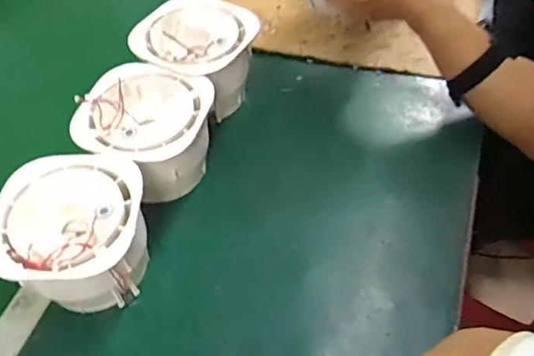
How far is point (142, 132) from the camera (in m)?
0.55
